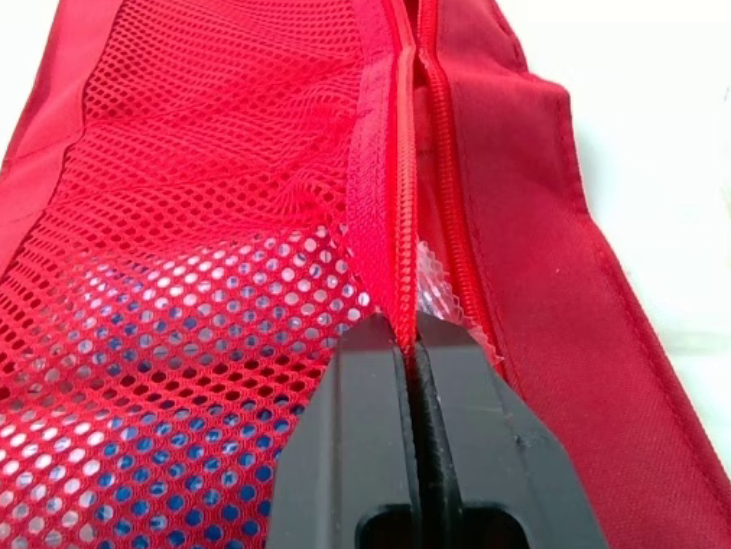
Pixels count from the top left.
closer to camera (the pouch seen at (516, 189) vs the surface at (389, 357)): The surface at (389, 357)
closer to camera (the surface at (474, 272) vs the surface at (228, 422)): The surface at (228, 422)
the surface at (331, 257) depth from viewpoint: 12cm
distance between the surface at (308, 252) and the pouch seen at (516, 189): 6cm
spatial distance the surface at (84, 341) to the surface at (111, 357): 1cm
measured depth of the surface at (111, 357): 12cm
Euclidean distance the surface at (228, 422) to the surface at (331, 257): 4cm
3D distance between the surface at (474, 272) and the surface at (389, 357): 6cm
